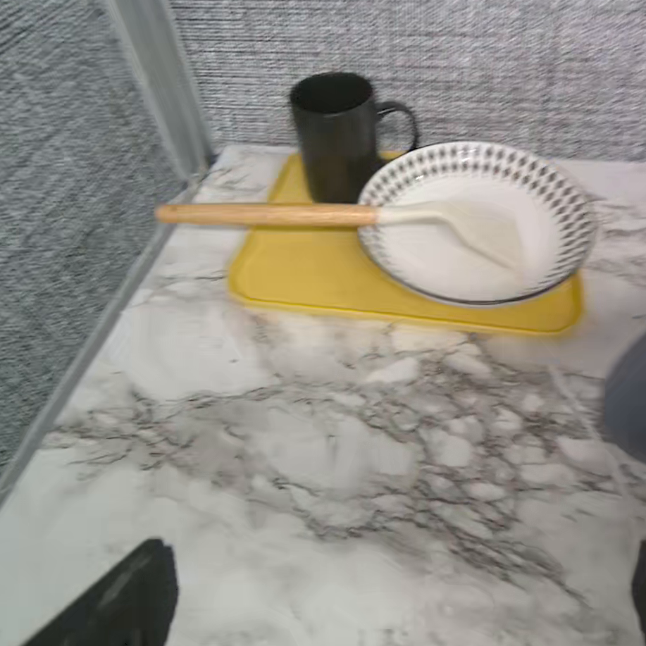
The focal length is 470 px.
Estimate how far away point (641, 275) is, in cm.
40.4
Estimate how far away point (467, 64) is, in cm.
50.9
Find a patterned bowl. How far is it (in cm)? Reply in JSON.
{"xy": [480, 172], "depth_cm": 47.1}
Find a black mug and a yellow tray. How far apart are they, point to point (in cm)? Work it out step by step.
Black mug: at (330, 146), depth ≈ 42.3 cm
Yellow tray: at (302, 269), depth ≈ 41.2 cm
Difference across the image ≈ 10.6 cm
Depth difference = 42.3 - 41.2 = 1.1 cm
Straight-line distance = √(difference across the image² + depth difference²) = √(10.6² + 1.1²) = 10.7 cm
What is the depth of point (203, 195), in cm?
50.9
